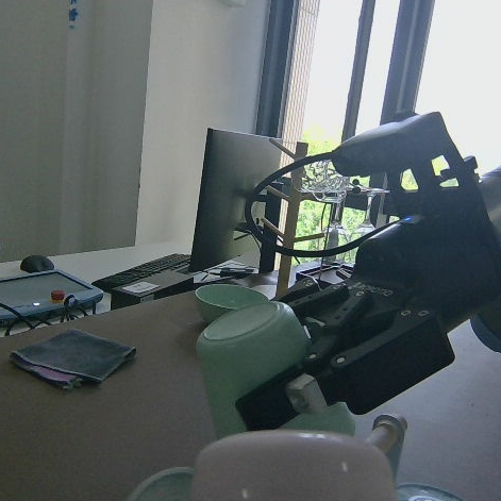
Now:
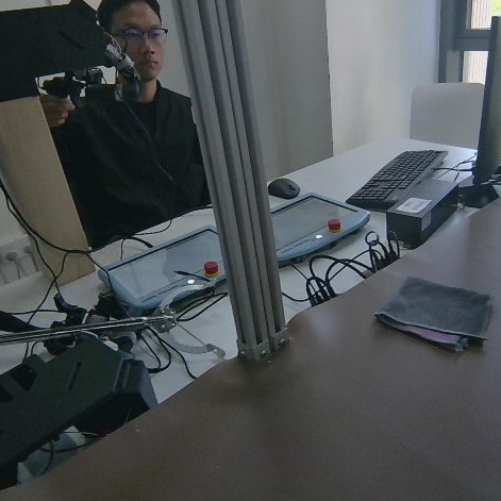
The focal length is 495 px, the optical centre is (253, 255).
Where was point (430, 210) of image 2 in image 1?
[152, 292]
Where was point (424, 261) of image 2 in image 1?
[103, 322]
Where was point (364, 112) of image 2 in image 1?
[171, 226]
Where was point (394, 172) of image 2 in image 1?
[151, 266]
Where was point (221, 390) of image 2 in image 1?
out of view
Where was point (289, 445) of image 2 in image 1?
out of view
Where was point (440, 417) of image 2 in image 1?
[2, 439]
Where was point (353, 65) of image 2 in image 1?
[164, 182]
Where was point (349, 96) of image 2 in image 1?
[157, 208]
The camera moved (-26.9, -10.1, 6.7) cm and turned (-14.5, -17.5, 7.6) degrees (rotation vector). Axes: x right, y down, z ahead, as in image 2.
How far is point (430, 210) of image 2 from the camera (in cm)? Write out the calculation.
In image 1: (152, 292)
Lens distortion: small
Without the rotation = (152, 292) rotated by (14.5, 17.5, -7.6) degrees = (302, 168)
Disparity in x = 302 − 430 = -128 px
Pixels from centre = 302 − 253 = 49 px
Depth = (focal length × move right − pixels from centre × move ahead) ÷ disparity = (495 × (-26.9) − 49 × 6.7) ÷ (-128) = (-13315.5 − 328.3) ÷ (-128) = -13643.8 ÷ (-128) = 106.6 cm
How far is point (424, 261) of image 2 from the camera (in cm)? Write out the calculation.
In image 1: (103, 322)
Lens distortion: small
Without the rotation = (103, 322) rotated by (14.5, 17.5, -7.6) degrees = (261, 204)
Disparity in x = 261 − 424 = -163 px
Pixels from centre = 261 − 253 = 8 px
Depth = (focal length × move right − pixels from centre × move ahead) ÷ disparity = (495 × (-26.9) − 8 × 6.7) ÷ (-163) = (-13315.5 − 53.6) ÷ (-163) = -13369.1 ÷ (-163) = 82.0 cm
